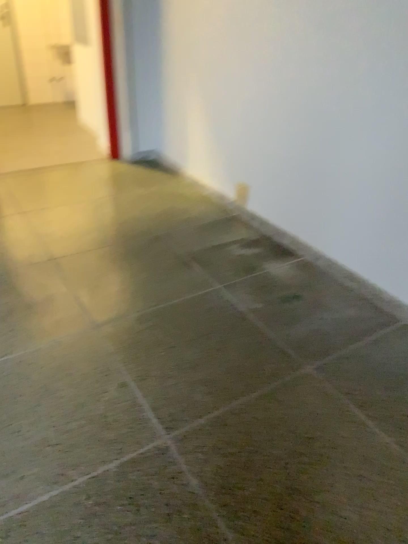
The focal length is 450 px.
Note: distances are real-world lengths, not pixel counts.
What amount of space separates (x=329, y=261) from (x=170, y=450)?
1.45 meters

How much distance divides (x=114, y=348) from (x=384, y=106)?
1.60 metres

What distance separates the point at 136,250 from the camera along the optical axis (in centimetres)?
270

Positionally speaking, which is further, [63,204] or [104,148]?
[104,148]

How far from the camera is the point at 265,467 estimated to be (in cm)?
149

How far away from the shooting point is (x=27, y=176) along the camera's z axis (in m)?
3.66

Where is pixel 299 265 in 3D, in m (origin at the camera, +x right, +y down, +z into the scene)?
(0.56, 0.00, 2.62)

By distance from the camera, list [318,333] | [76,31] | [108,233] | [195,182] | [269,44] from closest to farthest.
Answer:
[318,333] → [269,44] → [108,233] → [195,182] → [76,31]

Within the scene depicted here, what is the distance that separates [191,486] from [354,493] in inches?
20.4

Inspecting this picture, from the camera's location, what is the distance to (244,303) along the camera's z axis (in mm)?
2279

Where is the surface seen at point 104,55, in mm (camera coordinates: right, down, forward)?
(-800, -1704, 3641)

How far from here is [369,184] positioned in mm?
2170

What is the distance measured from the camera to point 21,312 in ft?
7.05

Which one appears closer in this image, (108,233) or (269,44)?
(269,44)

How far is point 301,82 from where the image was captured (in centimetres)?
238

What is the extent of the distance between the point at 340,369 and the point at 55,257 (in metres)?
1.67

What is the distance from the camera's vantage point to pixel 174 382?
1.80 metres

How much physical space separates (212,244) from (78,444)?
5.07ft

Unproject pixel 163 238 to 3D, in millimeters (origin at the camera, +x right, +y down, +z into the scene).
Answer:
(-250, -178, 2850)

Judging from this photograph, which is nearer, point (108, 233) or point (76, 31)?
point (108, 233)

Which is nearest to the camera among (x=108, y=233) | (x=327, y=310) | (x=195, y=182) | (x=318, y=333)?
(x=318, y=333)

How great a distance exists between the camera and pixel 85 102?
14.2 ft

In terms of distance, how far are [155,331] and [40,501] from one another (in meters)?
0.86
